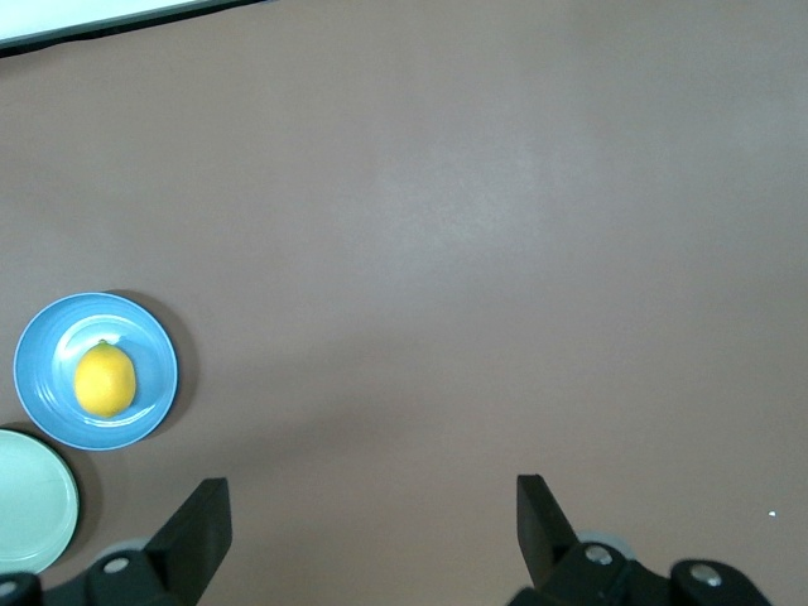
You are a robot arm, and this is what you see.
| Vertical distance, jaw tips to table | 466 mm |
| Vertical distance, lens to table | 626 mm |
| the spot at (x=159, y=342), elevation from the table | 17 mm |
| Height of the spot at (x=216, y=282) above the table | 0 mm |
